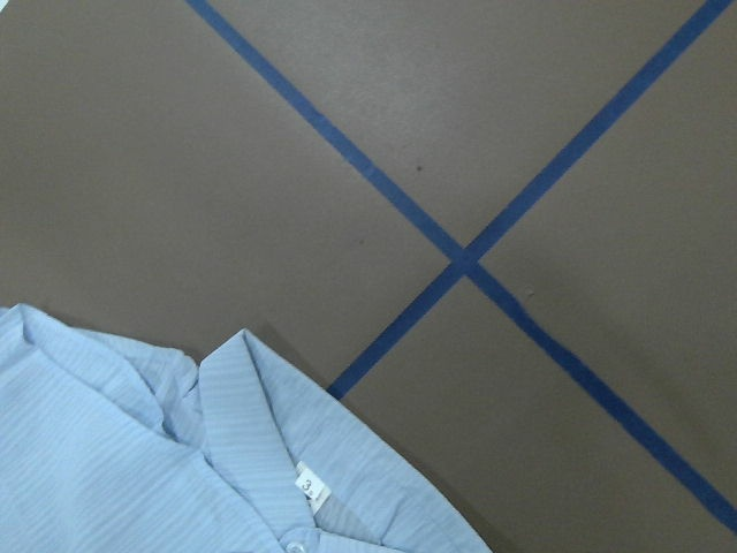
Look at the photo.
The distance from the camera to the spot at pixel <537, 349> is 282mm.
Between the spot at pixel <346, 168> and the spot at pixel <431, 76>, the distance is 74mm.
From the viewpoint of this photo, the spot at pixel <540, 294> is 285mm away.
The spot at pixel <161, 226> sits 358mm from the camera.
